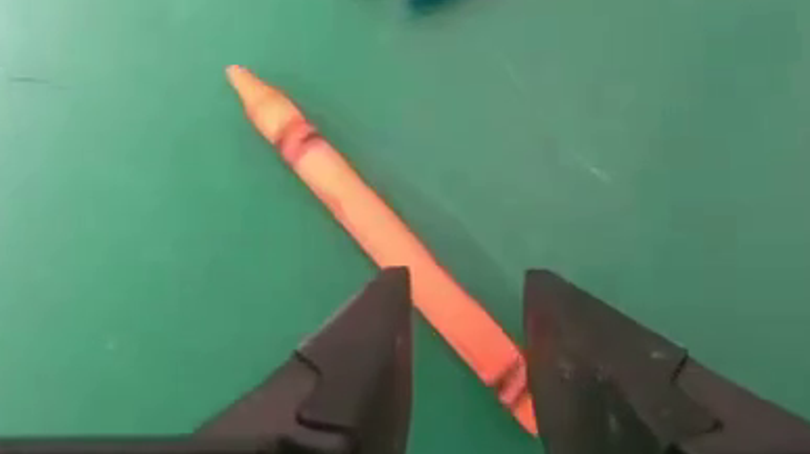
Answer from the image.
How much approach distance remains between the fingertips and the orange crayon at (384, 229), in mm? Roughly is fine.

19 mm

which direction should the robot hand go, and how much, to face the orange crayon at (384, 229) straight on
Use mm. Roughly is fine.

left by 15 mm, up by 4 mm

